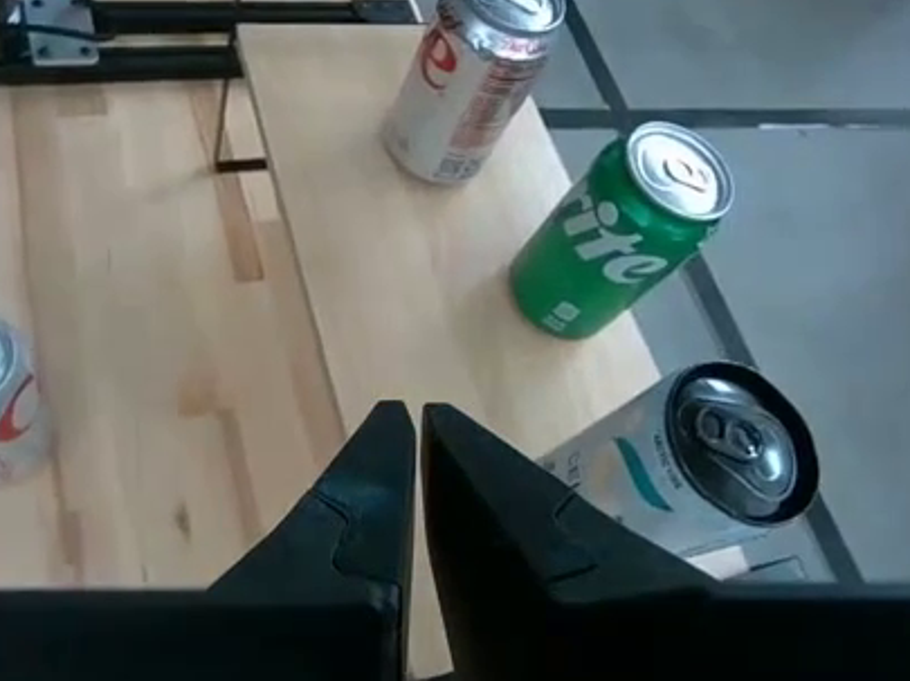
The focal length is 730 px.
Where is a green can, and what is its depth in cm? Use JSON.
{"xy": [614, 232], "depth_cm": 33.4}
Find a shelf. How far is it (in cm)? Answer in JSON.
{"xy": [378, 302], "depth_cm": 40.2}
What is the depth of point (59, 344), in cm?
49.4
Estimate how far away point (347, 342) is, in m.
0.386
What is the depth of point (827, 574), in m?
1.515
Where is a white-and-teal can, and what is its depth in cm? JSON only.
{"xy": [717, 457], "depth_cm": 22.1}
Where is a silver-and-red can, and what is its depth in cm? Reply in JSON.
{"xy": [461, 70], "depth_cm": 37.5}
